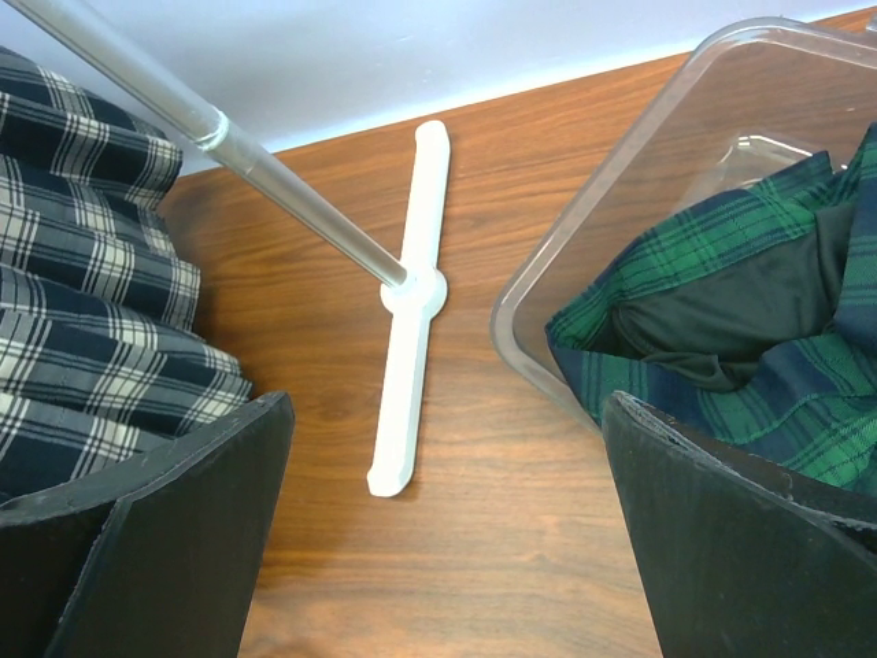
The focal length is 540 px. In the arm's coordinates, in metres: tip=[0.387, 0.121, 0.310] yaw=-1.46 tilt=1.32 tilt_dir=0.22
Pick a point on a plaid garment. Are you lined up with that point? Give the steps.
Plaid garment: at (805, 414)
Going straight down, the gripper lands at: (611, 511)
Error right in the image ~ 0.118 m
Error up in the image ~ 0.031 m
Image right, in the arm's axes = (cos(yaw), sin(yaw)) = (cos(-1.46), sin(-1.46)) = (0.111, -0.994)
Image up, in the arm's axes = (-sin(yaw), cos(yaw)) = (0.994, 0.111)
Move = error right * image right + error up * image up = 0.118 * (0.111, -0.994) + 0.031 * (0.994, 0.111) = (0.044, -0.114) m
New position = tip + move = (0.387, 0.121) + (0.044, -0.114) = (0.431, 0.007) m
Distance to move = sqrt(0.044**2 + (-0.114)**2) = 0.122 m
Lined up (within 0.02 m)? 0.122 >= 0.02, so no
